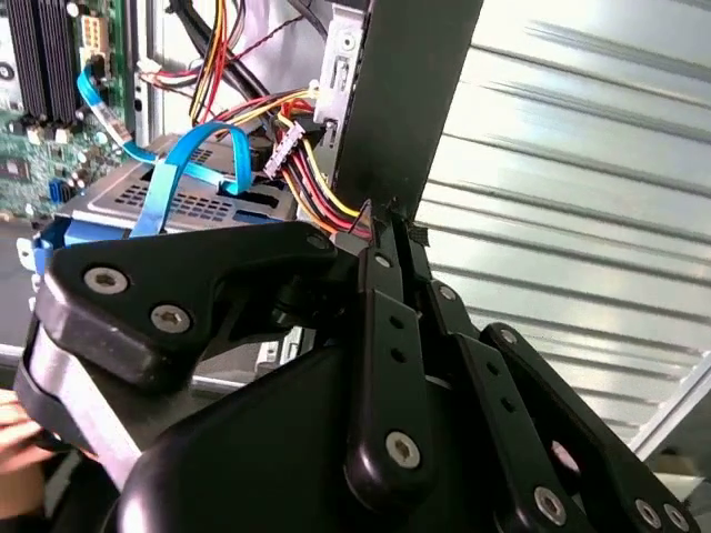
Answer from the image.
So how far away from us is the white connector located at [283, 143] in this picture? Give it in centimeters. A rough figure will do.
Approx. 16 cm.
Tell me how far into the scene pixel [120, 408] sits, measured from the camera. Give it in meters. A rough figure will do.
Approx. 0.06 m.
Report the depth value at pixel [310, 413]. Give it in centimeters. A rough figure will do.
Approx. 7 cm.
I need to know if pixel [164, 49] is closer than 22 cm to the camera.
No.
